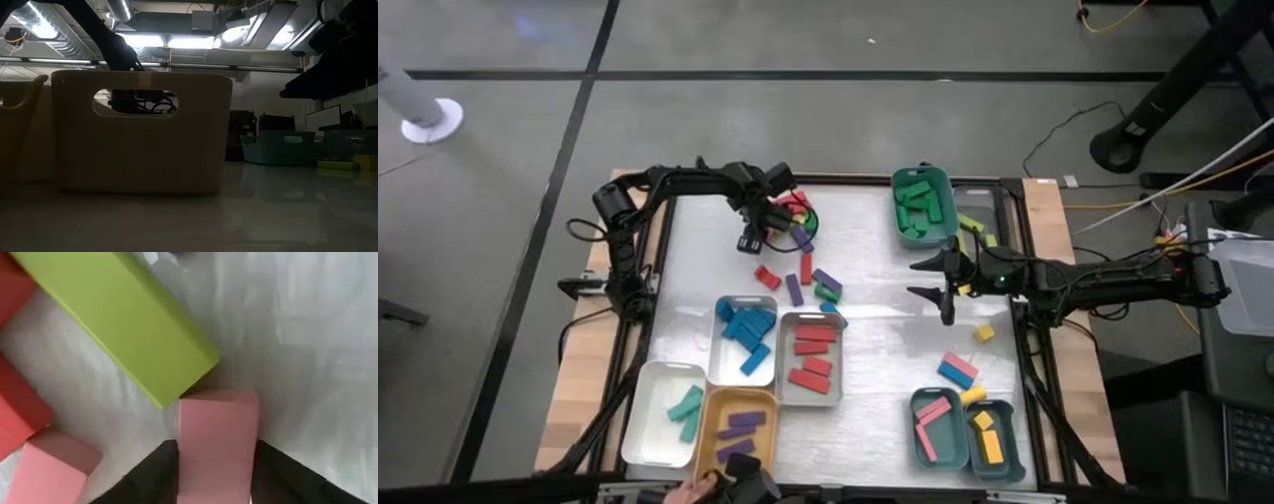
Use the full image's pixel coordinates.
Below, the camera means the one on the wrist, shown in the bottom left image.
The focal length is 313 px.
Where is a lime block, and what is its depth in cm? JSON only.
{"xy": [106, 306], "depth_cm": 8.5}
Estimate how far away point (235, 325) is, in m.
0.10
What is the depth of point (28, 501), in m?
0.11
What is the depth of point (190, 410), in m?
0.09
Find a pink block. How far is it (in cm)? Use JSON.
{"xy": [213, 468], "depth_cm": 9.8}
